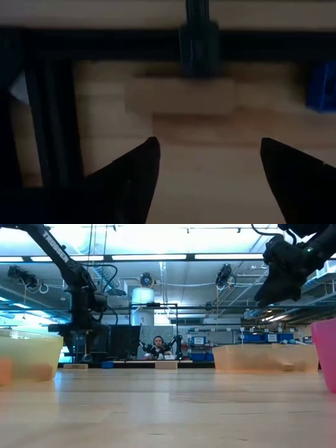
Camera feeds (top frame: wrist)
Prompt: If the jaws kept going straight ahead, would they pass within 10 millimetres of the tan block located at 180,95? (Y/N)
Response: N

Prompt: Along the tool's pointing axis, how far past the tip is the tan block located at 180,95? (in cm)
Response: 3.8 centimetres

